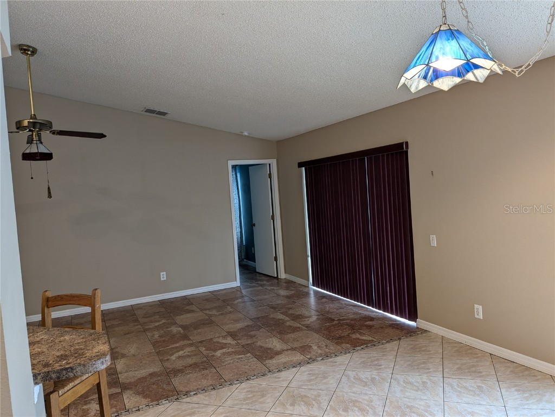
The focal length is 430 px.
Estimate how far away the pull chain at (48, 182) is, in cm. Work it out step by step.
Edges: (47, 161), (49, 199)
True span ≈ 37.7 cm
Apparent span = √((49 − 47)² + (199 − 161)²) = 38 px
Depth = focal length × true span / apparent span = 430 × 37.7 / 38 = 426.6 cm
